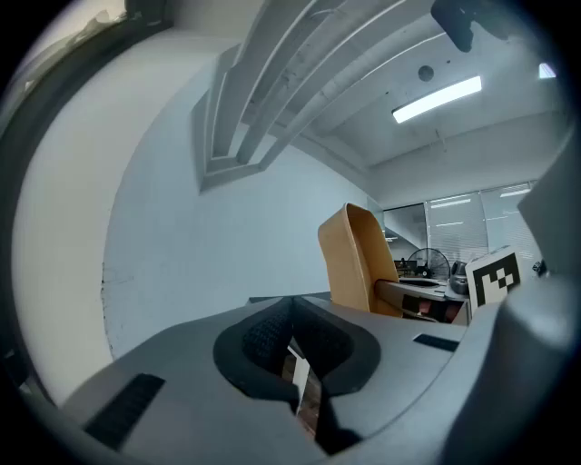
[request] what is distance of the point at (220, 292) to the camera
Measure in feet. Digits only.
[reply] 3.7
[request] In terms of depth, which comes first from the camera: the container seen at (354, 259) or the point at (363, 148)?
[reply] container seen at (354, 259)
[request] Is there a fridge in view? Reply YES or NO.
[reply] NO.
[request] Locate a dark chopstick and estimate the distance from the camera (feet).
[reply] Not in the image.
